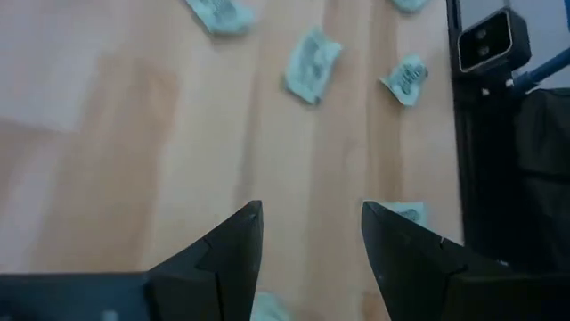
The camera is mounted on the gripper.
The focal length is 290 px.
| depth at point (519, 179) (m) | 0.250 |
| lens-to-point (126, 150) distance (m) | 0.150 |
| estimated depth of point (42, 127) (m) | 0.138 |
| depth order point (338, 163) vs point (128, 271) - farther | point (338, 163) |
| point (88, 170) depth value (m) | 0.141 |
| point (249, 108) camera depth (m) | 0.182 |
